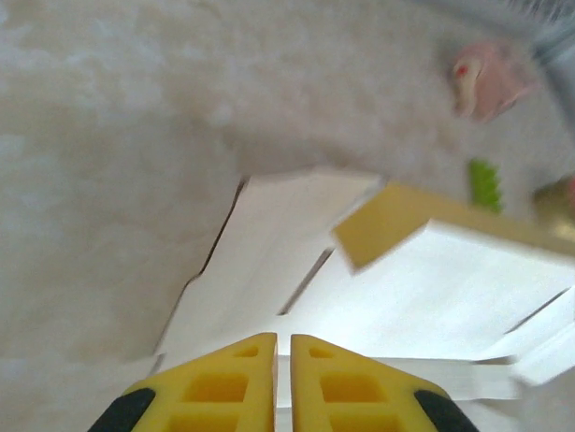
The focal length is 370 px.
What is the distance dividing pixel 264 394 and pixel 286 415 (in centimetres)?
16.9

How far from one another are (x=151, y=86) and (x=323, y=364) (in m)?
0.238

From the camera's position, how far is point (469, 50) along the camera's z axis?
42.8 centimetres

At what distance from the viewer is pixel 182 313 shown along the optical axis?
0.208m

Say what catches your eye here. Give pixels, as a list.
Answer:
- paper box (428,290)

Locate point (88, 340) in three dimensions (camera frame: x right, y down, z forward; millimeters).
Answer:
(-100, 63, 181)

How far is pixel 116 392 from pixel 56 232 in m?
0.088

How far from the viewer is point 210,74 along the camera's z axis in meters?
0.281

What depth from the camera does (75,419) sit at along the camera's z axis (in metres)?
0.167

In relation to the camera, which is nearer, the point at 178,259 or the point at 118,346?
the point at 118,346

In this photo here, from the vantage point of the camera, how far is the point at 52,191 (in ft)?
0.651

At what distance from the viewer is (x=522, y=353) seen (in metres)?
0.293

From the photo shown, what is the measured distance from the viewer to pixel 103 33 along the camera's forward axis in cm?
24.9

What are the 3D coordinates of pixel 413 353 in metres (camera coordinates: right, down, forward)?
(0.085, 0.093, 0.248)

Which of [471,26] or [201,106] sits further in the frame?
[471,26]

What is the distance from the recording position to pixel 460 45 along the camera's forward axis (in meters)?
0.510

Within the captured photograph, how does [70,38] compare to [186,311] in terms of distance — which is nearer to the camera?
[186,311]

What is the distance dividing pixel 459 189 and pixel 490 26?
0.375 m
